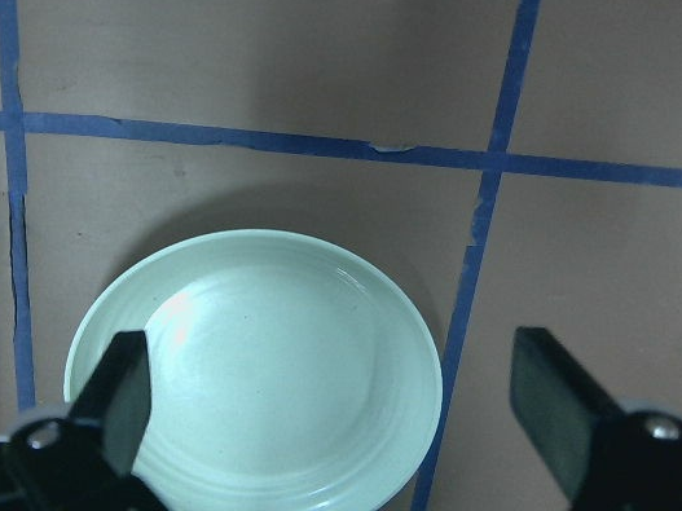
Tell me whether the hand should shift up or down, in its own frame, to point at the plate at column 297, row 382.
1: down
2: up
1

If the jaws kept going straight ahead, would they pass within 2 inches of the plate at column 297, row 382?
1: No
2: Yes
1

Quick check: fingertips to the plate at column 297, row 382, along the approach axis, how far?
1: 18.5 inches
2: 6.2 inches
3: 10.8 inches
2

